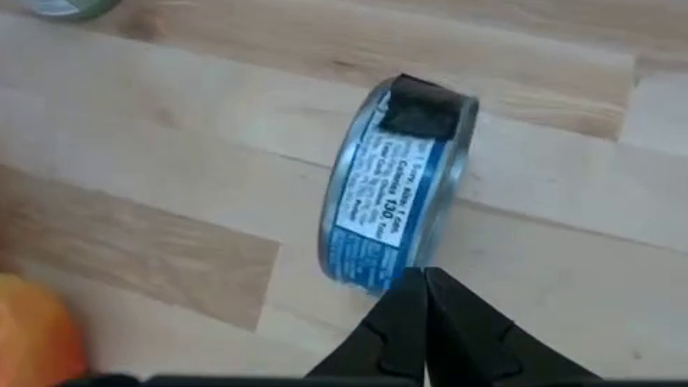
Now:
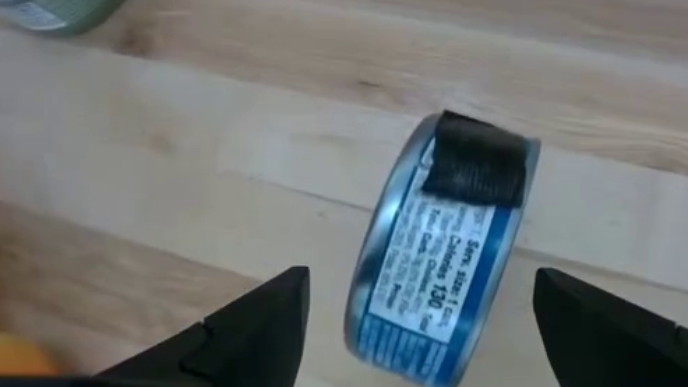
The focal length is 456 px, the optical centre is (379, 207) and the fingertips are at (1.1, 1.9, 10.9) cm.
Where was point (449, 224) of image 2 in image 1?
[398, 152]
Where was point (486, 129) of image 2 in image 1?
[432, 87]
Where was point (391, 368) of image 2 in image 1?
[356, 278]
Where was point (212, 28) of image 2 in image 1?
[209, 16]
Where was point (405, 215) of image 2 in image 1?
[364, 146]
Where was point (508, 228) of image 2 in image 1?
[444, 154]
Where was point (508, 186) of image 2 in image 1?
[445, 123]
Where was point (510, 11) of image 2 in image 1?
[464, 2]
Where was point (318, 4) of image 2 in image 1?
out of view
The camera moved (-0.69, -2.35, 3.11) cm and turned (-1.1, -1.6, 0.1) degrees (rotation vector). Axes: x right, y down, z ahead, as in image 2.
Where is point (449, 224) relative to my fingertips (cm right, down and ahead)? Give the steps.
Match in image 1: (398, 152)
Lens distortion: small
Without the rotation = (398, 152) rotated by (1.1, 1.6, -0.1) degrees = (411, 143)
Disparity in y = 143 - 224 = -81 px
Pixels from centre = 143 - 207 = -64 px
Depth = (focal length · move down - pixels from centre · move ahead) / disparity = (456 · (-2.35) - (-64) · 3.11) / (-81) = (-1071.6 - (-199.04)) / (-81) = -872.56 / (-81) = 10.8 cm
Right of the camera = (x - centre x) · depth / focal length = (449 - 379) · 10.8 / 456 = 1.7 cm
Down from the camera = (y - centre y) · depth / focal length = (224 - 207) · 10.8 / 456 = 0.4 cm
Offset = (right, down, depth) - fingertips = (1.7, 0.4, 10.8) - (1.1, 1.9, 10.9) = (0.6, -1.5, -0.1) cm
Would closing now pinch that exact spot? maybe
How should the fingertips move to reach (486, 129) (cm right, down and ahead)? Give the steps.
Match in image 1: (432, 87)
Lens distortion: small
Without the rotation = (432, 87) rotated by (1.1, 1.6, -0.1) degrees = (445, 77)
Disparity in y = 77 - 129 = -52 px
Pixels from centre = 77 - 207 = -130 px
Depth = (focal length · move down - pixels from centre · move ahead) / disparity = (456 · (-2.35) - (-130) · 3.11) / (-52) = (-1071.6 - (-404.3)) / (-52) = -667.3 / (-52) = 12.8 cm
Right of the camera = (x - centre x) · depth / focal length = (486 - 379) · 12.8 / 456 = 3.0 cm
Down from the camera = (y - centre y) · depth / focal length = (129 - 207) · 12.8 / 456 = -2.2 cm
Offset = (right, down, depth) - fingertips = (3.0, -2.2, 12.8) - (1.1, 1.9, 10.9) = (1.9, -4.1, 1.9) cm
Would closing now pinch that exact spot? no
